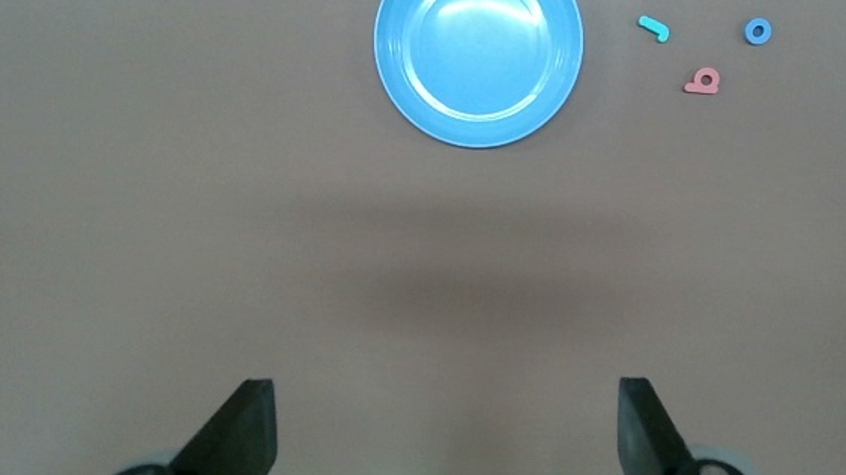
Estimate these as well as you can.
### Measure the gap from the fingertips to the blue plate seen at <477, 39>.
44.4 centimeters

